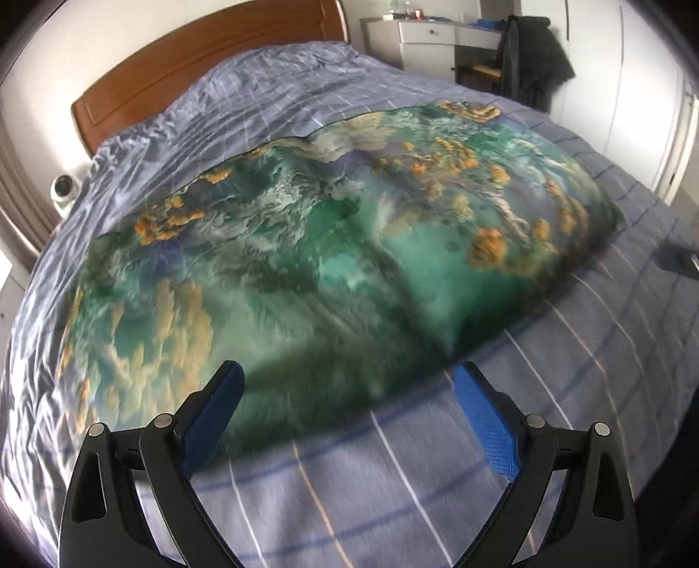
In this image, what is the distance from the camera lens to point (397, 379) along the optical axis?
0.452 feet

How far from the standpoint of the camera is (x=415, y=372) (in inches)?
5.48

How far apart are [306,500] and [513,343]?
15.0 cm

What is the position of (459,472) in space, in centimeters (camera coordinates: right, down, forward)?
(5.8, 9.6, 10.7)

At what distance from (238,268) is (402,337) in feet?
0.360

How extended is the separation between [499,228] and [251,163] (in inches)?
8.98

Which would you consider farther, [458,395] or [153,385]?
[153,385]

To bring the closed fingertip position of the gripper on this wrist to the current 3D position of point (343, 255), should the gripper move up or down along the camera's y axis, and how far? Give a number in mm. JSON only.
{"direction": "up", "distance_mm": 55}

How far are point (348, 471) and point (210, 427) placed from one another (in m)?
0.081

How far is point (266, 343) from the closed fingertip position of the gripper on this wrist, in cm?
4.3

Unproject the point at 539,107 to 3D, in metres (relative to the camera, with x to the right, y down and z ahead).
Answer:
(1.464, -1.386, 1.303)

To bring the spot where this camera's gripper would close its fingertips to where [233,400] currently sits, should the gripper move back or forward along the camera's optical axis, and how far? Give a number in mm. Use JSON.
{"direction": "back", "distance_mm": 34}

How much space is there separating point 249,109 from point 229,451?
0.917m

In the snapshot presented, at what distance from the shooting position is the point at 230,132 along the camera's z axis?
0.551m

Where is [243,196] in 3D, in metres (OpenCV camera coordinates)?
(-0.090, -0.079, 0.209)

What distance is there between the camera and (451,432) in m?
0.121

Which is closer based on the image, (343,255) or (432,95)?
(343,255)

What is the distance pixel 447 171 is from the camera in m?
0.192

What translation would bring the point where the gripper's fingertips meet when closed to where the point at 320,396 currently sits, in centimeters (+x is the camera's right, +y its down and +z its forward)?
(-1.5, 2.2, 0.3)

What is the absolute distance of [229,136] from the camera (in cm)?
51.8

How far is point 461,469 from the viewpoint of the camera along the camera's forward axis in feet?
0.354

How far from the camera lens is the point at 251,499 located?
115 mm

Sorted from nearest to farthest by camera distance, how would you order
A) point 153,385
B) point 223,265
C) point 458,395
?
1. point 458,395
2. point 153,385
3. point 223,265

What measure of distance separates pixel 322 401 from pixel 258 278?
0.082 meters

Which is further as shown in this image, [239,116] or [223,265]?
[239,116]

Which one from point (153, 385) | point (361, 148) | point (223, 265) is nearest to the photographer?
point (153, 385)

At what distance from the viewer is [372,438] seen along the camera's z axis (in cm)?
12.8
